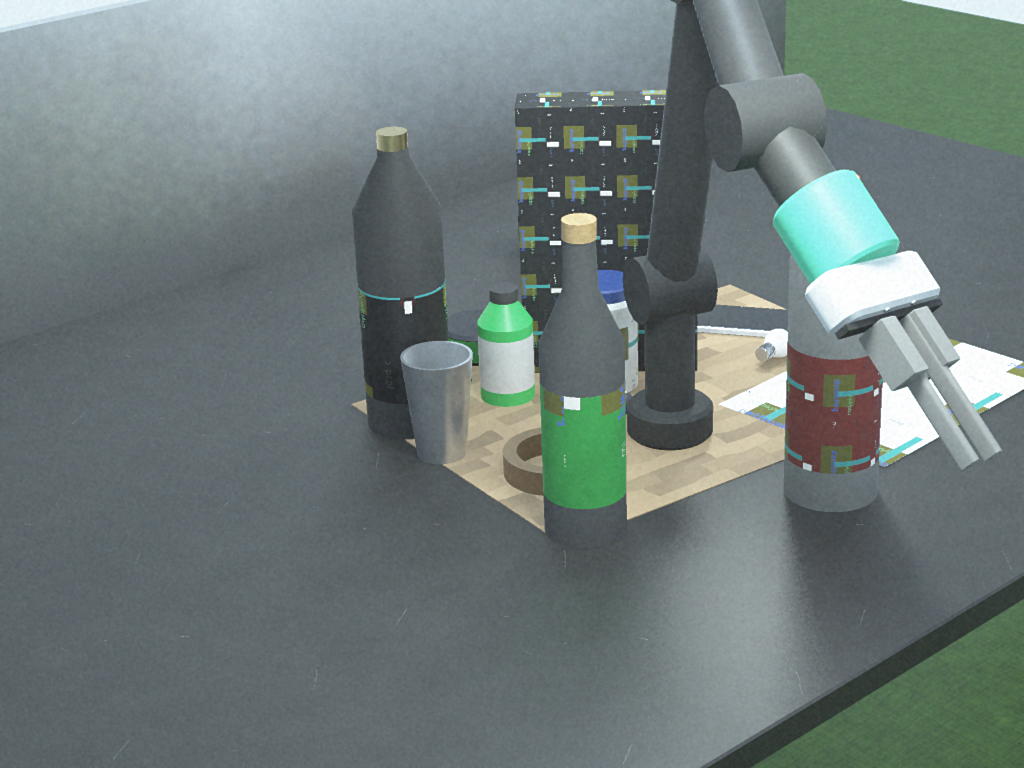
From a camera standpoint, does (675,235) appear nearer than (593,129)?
Yes

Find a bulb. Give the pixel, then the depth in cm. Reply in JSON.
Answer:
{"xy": [773, 345], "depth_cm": 206.8}

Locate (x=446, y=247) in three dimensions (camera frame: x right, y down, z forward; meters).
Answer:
(-0.083, -0.174, 2.440)

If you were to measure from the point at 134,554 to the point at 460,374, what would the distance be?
0.35 metres

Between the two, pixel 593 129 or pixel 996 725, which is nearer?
pixel 593 129

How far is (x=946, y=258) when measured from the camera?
2343 millimetres

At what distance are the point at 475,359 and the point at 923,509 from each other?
54.8 cm

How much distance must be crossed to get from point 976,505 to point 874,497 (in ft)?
0.31

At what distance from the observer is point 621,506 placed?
5.683 feet

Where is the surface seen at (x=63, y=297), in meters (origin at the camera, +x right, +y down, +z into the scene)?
(-0.526, -0.101, 2.246)

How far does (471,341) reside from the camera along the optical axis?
2.08 meters

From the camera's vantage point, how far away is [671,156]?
1.75m

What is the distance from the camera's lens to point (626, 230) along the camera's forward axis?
200.3 centimetres

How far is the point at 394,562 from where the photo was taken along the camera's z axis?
172.1cm

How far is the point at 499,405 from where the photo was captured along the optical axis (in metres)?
2.00

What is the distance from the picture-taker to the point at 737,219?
2.50m

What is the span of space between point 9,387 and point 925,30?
5.27 meters

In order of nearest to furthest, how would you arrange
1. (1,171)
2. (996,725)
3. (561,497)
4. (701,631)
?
(701,631) → (561,497) → (1,171) → (996,725)
